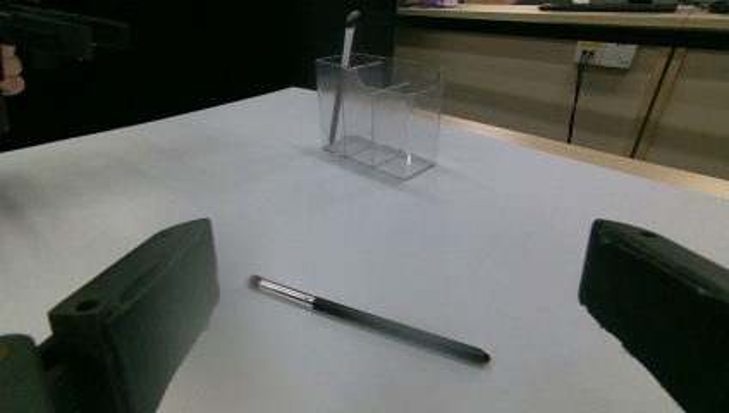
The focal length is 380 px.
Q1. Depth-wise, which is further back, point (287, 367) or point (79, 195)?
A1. Of point (287, 367) and point (79, 195), the camera is farther from point (79, 195).

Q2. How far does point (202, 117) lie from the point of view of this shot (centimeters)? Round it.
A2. From where the picture was taken, point (202, 117) is about 55 cm away.

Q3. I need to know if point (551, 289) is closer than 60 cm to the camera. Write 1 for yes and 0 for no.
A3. 1

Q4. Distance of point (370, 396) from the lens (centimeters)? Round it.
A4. Point (370, 396) sits 18 cm from the camera.

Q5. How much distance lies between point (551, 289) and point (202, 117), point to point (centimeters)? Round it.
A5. Point (551, 289) and point (202, 117) sit about 51 cm from each other.

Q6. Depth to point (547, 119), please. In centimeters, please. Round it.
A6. The distance from the camera to point (547, 119) is 141 cm.

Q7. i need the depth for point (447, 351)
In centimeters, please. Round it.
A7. From the viewpoint of this photo, point (447, 351) is 20 cm away.

